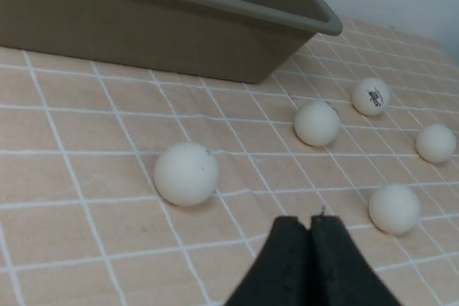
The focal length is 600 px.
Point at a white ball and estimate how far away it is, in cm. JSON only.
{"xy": [187, 164], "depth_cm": 35.0}
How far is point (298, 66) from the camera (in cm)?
62.7
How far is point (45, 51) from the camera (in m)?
0.41
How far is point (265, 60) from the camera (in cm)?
50.9
